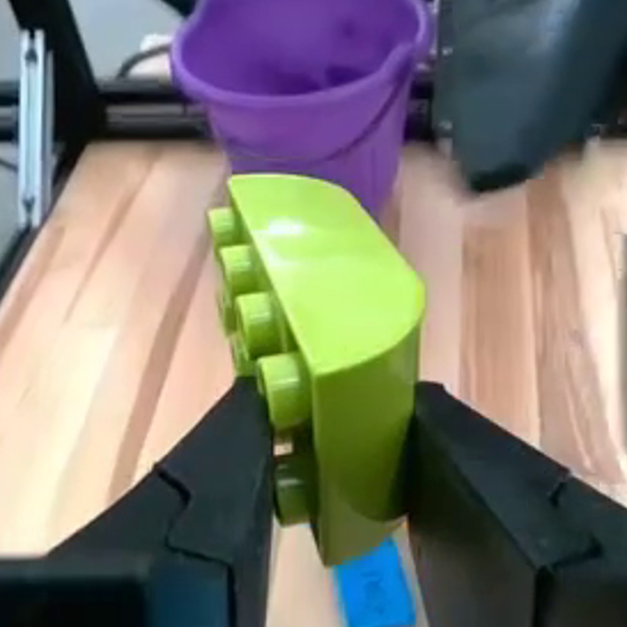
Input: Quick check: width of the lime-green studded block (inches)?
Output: 0.8
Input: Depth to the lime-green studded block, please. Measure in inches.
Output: 3.8
